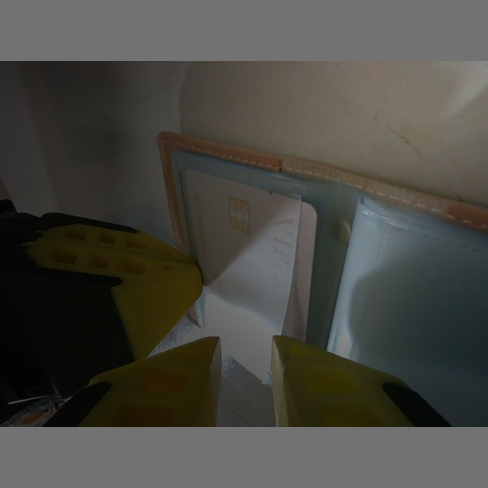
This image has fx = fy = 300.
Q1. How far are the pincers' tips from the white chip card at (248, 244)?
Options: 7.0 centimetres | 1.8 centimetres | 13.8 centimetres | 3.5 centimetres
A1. 3.5 centimetres

